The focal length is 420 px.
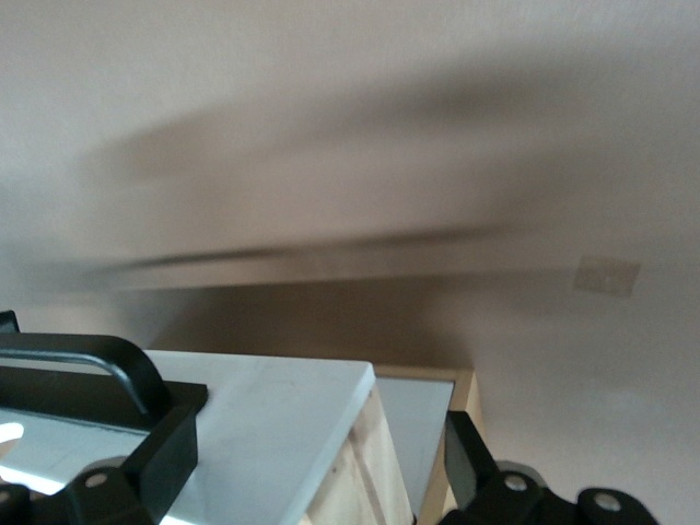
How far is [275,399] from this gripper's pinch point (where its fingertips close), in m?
0.022

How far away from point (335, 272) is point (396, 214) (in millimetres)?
66

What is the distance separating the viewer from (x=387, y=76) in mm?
227

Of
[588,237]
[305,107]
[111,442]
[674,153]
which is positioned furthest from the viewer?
[305,107]

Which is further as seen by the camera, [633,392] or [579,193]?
[633,392]

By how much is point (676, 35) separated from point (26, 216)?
0.515m

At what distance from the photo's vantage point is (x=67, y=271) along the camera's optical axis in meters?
0.430

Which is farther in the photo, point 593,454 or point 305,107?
point 593,454

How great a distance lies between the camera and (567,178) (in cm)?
21.7

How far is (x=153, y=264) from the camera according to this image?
0.372 m

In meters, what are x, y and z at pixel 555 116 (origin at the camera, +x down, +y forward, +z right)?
(-0.073, 0.207, 0.099)

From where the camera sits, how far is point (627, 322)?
23.9 centimetres

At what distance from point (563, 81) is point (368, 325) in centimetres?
19.5

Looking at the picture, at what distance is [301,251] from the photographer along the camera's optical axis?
303mm

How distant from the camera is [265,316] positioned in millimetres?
349

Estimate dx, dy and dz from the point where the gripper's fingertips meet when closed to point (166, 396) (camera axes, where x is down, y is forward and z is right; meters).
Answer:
(-0.006, 0.008, -0.065)

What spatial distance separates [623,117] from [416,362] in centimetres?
19.9

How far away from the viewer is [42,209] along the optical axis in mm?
397

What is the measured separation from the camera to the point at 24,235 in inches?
16.86

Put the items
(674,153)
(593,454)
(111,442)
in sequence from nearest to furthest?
(111,442)
(674,153)
(593,454)

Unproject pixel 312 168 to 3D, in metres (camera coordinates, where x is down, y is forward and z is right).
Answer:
(-0.061, 0.270, -0.026)

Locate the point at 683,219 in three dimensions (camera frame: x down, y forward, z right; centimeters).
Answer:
(-2.2, 20.6, 16.2)

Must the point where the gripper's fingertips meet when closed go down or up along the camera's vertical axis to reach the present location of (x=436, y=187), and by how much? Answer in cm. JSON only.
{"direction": "up", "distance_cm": 10.4}

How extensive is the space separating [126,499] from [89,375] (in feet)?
0.416

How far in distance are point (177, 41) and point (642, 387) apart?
1.175 ft

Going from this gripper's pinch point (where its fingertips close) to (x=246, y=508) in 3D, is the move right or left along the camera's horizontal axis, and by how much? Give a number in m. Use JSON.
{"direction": "left", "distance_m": 0.022}

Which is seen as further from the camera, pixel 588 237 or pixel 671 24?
pixel 588 237
